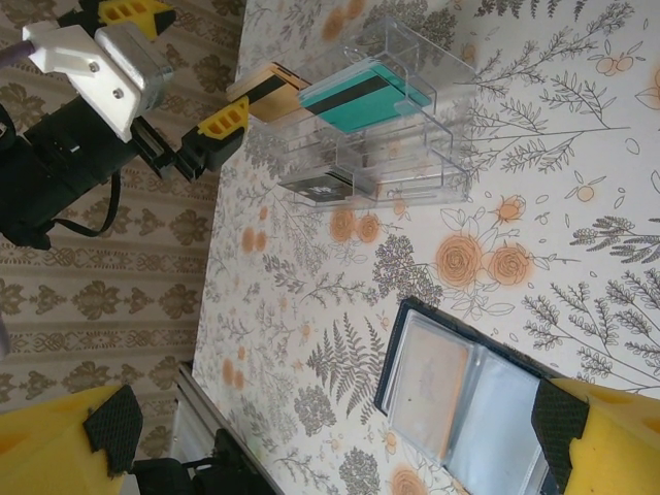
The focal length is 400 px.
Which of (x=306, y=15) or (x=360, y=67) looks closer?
(x=360, y=67)

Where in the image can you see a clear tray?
(433,155)

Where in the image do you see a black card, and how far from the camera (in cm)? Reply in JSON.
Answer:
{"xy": [325, 186], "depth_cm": 39.0}

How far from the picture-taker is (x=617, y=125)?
0.231 m

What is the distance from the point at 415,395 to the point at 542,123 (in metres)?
0.218

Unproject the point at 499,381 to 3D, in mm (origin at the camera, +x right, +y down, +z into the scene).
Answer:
(110, 88, 264)

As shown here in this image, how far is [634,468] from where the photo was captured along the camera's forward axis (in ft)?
0.214

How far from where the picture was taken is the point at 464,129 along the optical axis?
1.026 feet

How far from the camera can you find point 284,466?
47.0 centimetres

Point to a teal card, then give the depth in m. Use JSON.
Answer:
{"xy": [366, 98], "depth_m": 0.291}

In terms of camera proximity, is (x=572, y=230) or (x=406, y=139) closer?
(x=572, y=230)

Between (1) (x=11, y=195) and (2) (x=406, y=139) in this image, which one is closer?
(1) (x=11, y=195)

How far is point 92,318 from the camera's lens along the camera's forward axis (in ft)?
2.207

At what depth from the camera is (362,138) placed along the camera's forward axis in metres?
0.408

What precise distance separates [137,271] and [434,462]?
59.7 centimetres

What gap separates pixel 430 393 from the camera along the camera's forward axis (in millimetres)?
304

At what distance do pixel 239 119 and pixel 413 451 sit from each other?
30.6 centimetres

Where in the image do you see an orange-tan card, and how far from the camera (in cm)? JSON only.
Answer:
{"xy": [433, 383], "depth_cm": 30.3}

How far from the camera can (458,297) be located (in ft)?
1.002

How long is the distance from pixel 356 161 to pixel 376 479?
0.283 m

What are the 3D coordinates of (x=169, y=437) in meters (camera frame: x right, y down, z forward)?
(-0.323, 0.376, 0.788)
